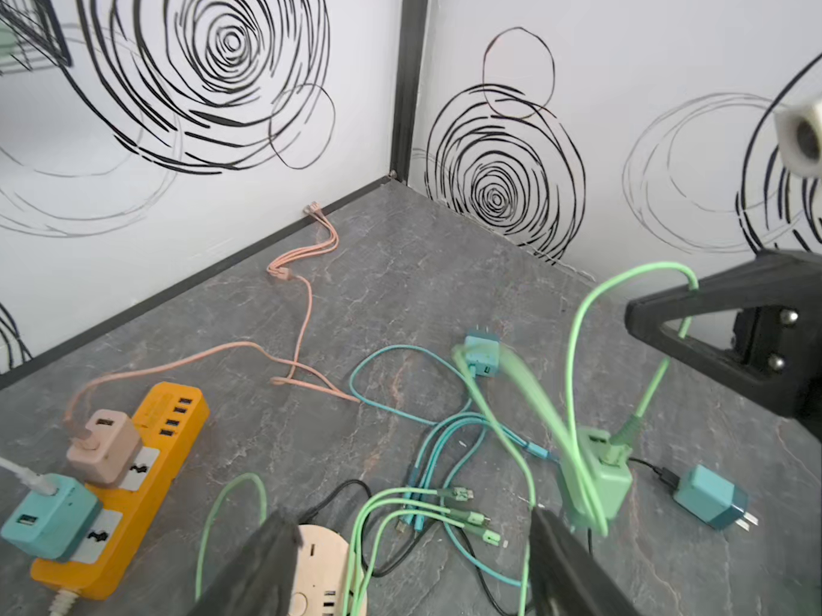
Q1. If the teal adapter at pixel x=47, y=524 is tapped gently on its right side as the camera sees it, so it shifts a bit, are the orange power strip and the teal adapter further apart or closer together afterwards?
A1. further apart

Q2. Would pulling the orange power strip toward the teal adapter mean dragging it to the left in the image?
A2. yes

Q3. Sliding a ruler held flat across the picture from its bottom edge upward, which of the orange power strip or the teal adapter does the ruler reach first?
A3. the teal adapter

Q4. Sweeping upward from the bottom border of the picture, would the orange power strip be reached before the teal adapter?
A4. no

